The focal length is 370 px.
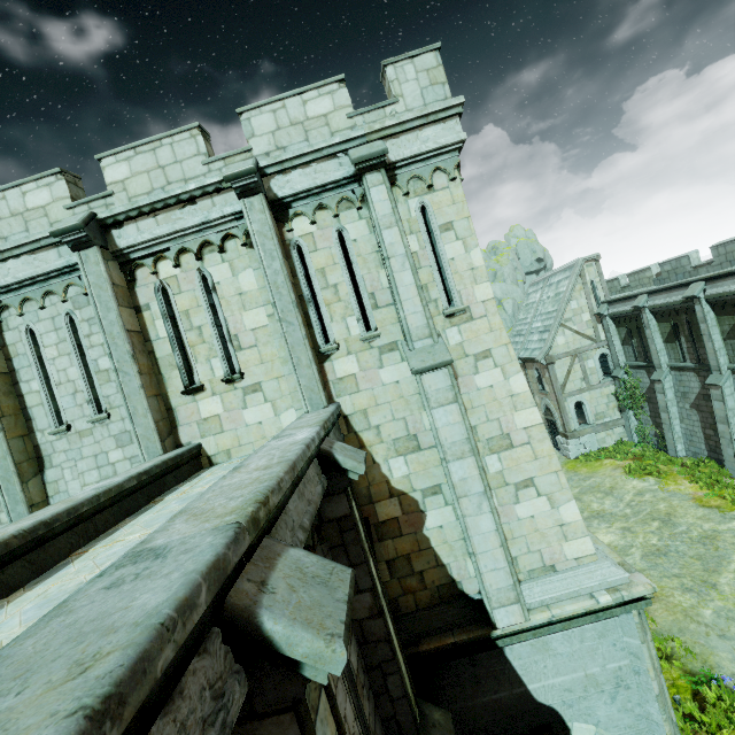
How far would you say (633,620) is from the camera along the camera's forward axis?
7418mm

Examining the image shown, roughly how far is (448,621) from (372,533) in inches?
90.3

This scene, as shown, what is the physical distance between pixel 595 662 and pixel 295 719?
8.71m

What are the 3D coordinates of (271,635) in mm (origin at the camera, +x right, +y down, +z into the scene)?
(-498, 1394, 1910)

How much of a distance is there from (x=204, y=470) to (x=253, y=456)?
171 inches

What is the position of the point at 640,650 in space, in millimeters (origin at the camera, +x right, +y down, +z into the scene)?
(5526, 5735, 7445)

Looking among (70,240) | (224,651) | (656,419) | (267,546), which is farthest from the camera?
(656,419)

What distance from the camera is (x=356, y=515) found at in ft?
18.3

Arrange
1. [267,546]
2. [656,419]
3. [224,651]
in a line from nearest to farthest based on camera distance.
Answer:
[224,651], [267,546], [656,419]

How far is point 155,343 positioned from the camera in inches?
327

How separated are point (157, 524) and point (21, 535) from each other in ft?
4.38

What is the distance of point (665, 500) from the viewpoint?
704 inches

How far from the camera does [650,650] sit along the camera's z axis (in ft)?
24.9

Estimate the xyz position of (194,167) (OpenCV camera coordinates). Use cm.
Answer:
(-373, -432, 792)

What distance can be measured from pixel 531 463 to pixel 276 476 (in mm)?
6549

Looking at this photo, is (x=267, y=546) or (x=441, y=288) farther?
(x=441, y=288)

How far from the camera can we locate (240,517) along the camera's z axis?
2330 mm

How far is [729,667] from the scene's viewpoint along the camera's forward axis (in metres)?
10.1

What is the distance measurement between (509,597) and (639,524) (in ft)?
44.7

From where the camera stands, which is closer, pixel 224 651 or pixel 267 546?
pixel 224 651

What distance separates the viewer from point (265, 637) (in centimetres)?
191

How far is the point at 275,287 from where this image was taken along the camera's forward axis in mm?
7625
